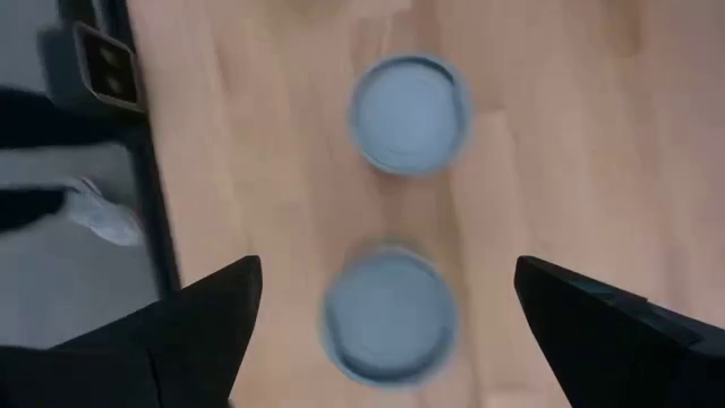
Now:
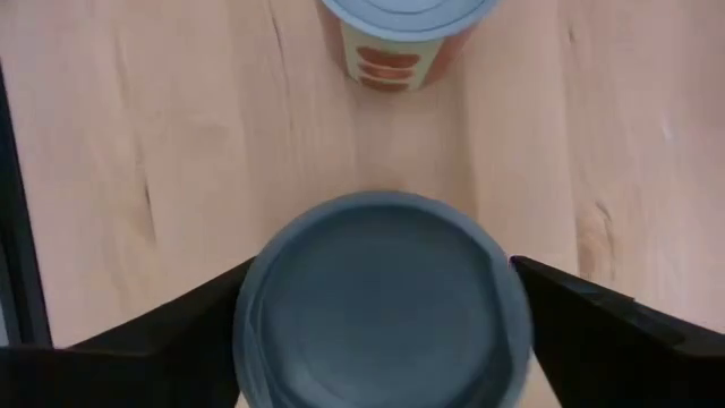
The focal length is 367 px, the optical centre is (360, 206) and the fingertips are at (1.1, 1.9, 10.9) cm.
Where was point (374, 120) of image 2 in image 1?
[392, 198]
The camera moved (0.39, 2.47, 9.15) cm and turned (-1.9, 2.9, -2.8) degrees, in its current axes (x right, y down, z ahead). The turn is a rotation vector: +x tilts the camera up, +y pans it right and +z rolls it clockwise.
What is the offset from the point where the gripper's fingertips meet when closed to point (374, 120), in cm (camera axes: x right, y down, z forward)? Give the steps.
Match in image 1: (392, 198)
Lens distortion: small
Corrected for the turn = (392, 198) rotated by (1.9, -2.9, 2.8) degrees = (374, 187)
Parallax in y = 187 - 120 = 67 px
Pixels from centre = 187 - 206 = -19 px
Depth = (focal length * move down - pixels from centre * move ahead) / parallax = (367 * 2.47 - (-19) * 9.15) / 67 = (906.49 - (-173.85)) / 67 = 1080.34 / 67 = 16.1 cm
Right of the camera = (x - centre x) * depth / focal length = (374 - 360) * 16.1 / 367 = 0.6 cm
Down from the camera = (y - centre y) * depth / focal length = (120 - 206) * 16.1 / 367 = -3.8 cm
Offset = (right, down, depth) - fingertips = (0.6, -3.8, 16.1) - (1.1, 1.9, 10.9) = (-0.5, -5.7, 5.2) cm
Between the fingers? no
